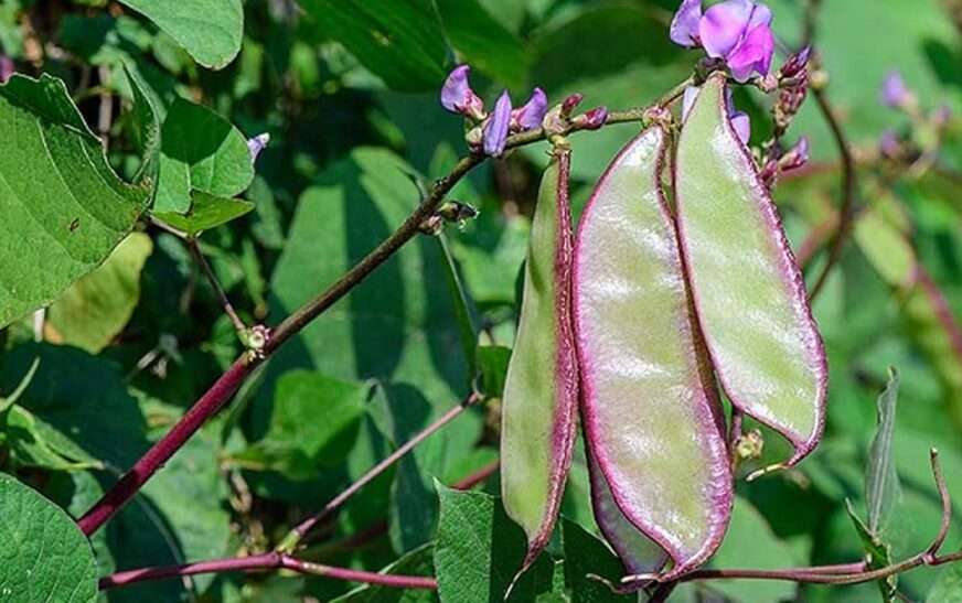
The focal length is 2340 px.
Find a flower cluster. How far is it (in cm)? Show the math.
Pixel: (496, 118)
Edges: (441, 94), (537, 127)
Size in pixels = √((537 - 441)² + (127 - 94)²) = 102 px
Actual size ≈ 2.0 cm
Distance from the camera = focal length × actual size / size in pixels = 2340 × 2.0 / 102 = 45.9 cm
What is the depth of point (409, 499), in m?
0.579
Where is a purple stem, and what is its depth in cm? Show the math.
Pixel: (302, 320)
Edges: (77, 523), (691, 82)
Size in pixels = √((691 - 77)² + (523 - 82)²) = 756 px
Actual size ≈ 15.7 cm
Distance from the camera = focal length × actual size / size in pixels = 2340 × 15.7 / 756 = 48.6 cm
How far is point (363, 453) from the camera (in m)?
0.637
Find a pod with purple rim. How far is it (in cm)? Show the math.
Pixel: (645, 368)
Edges: (619, 153), (675, 577)
Size in pixels = √((675 - 619)² + (577 - 153)²) = 428 px
Actual size ≈ 8.2 cm
Distance from the camera = focal length × actual size / size in pixels = 2340 × 8.2 / 428 = 44.8 cm
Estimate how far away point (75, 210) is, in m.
0.469
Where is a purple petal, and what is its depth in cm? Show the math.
Pixel: (498, 126)
Edges: (491, 155), (505, 90)
Size in pixels = √((505 - 491)² + (155 - 90)²) = 66 px
Actual size ≈ 1.3 cm
Distance from the camera = focal length × actual size / size in pixels = 2340 × 1.3 / 66 = 46.1 cm
